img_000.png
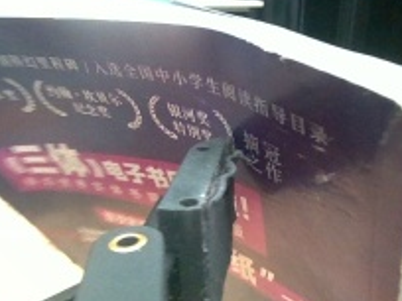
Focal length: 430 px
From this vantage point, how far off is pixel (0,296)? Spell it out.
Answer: Three hundred seventy-seven millimetres
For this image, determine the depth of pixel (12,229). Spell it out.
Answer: Four hundred fifty-six millimetres
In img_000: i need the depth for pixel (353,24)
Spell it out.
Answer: One thousand four hundred eighty-one millimetres
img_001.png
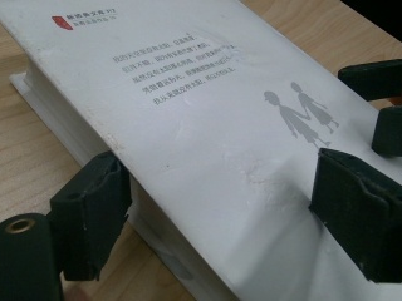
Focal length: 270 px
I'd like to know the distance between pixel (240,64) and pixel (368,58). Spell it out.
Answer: Two hundred fifty-two millimetres
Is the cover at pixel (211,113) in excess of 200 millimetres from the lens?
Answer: No
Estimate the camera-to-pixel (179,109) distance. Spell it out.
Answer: Ninety-eight millimetres
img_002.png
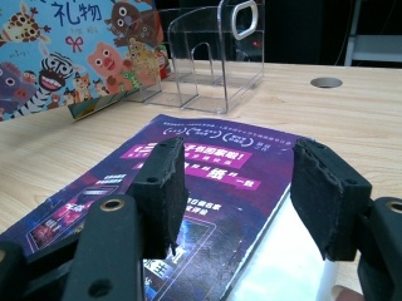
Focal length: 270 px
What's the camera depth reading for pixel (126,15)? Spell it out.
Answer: Four hundred fifty-one millimetres
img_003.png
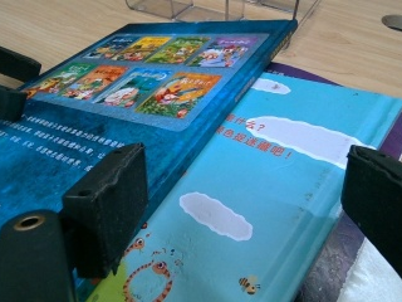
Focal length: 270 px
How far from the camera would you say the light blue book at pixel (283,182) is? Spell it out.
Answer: One hundred twenty-two millimetres
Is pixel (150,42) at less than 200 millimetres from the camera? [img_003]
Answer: No
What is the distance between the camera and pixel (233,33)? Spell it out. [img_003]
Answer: Two hundred forty-three millimetres
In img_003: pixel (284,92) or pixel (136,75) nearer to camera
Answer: Pixel (284,92)
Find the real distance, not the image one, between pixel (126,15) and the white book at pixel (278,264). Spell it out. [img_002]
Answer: Four hundred forty-seven millimetres
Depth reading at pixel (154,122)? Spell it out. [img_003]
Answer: One hundred seventy-one millimetres
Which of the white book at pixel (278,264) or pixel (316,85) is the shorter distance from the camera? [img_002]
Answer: The white book at pixel (278,264)
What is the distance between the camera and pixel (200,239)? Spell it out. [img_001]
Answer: Seventy-five millimetres
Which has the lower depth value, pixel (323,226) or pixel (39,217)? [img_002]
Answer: Pixel (323,226)
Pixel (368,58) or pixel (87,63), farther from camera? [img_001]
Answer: Pixel (368,58)
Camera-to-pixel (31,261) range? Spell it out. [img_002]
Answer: Sixty-six millimetres
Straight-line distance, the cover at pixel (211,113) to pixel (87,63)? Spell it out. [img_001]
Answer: Forty-eight millimetres
